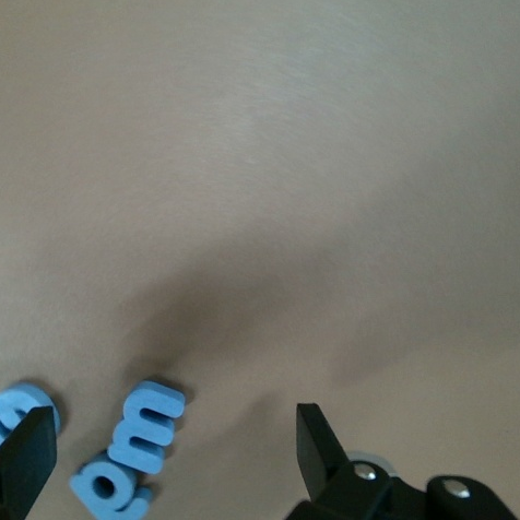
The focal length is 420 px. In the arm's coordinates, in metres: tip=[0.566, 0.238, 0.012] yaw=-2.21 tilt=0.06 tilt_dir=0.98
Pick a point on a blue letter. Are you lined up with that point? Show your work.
Blue letter: at (144, 427)
Where the gripper would land: (179, 399)
Gap right in the image ≈ -0.015 m
Gap up in the image ≈ -0.013 m
Image right, in the arm's axes = (cos(yaw), sin(yaw)) = (cos(-2.21), sin(-2.21)) = (-0.597, -0.803)
Image up, in the arm's axes = (-sin(yaw), cos(yaw)) = (0.803, -0.597)
Move = gap right × image right + gap up × image up = -0.015 × (-0.597, -0.803) + (-0.013) × (0.803, -0.597) = (-0.001, 0.020) m
Target = tip + move = (0.566, 0.238) + (-0.001, 0.020) = (0.565, 0.258) m
Length of the move = √((-0.001)² + 0.020²) = 0.02002 m
Lined up (within 0.02 m)? 0.02002 ≥ 0.02, so no
